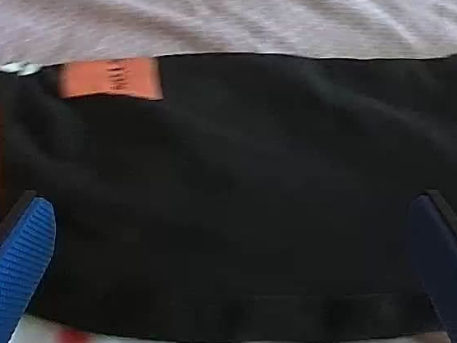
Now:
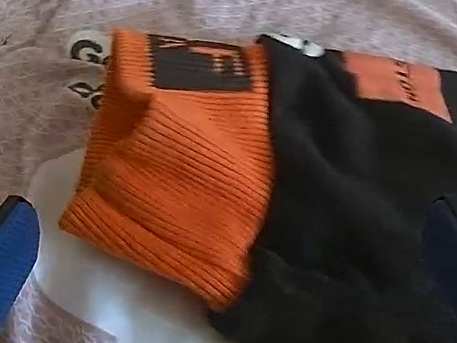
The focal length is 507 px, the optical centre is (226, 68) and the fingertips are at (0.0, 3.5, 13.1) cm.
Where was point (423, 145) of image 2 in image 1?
[132, 124]
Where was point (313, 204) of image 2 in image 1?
[28, 187]
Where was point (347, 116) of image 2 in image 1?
[56, 115]
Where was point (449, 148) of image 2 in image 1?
[156, 121]
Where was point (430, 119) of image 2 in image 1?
[134, 101]
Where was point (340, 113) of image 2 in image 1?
[50, 113]
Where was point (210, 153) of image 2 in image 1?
out of view
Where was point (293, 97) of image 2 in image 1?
[10, 109]
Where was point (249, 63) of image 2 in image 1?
out of view
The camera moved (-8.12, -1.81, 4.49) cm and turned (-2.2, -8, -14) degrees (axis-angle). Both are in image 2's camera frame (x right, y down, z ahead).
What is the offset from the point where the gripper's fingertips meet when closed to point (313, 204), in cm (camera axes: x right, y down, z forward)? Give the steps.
Match in image 1: (28, 187)
Lens distortion: too large to triangulate
Depth: about 14.0 cm
Right of the camera: about 2.5 cm
Down from the camera: about 3.9 cm
From the fingertips = (right, down, depth) - fingertips = (2.5, 3.9, 14.0) - (0.0, 3.5, 13.1) = (2.5, 0.4, 0.9) cm
Between the fingers? maybe
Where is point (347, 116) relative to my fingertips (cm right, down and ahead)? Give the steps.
Match in image 1: (56, 115)
Lens distortion: small
Corrected for the turn = (56, 115) rotated by (2.2, 8, 14) degrees = (128, 62)
Parallax in x = 128 - 347 = -219 px
Pixels from centre = 128 - 226 = -98 px
Depth = (focal length * move right - pixels from centre * move ahead) / parallax = (507 * (-8.12) - (-98) * 4.49) / (-219) = (-4116.84 - (-440.02)) / (-219) = -3676.82 / (-219) = 16.8 cm
Right of the camera = (x - centre x) * depth / focal length = (347 - 226) * 16.8 / 507 = 4.0 cm
Down from the camera = (y - centre y) * depth / focal length = (116 - 68) * 16.8 / 507 = 1.6 cm
From the fingertips = (right, down, depth) - fingertips = (4.0, 1.6, 16.8) - (0.0, 3.5, 13.1) = (4.0, -1.9, 3.7) cm
Between the fingers? no
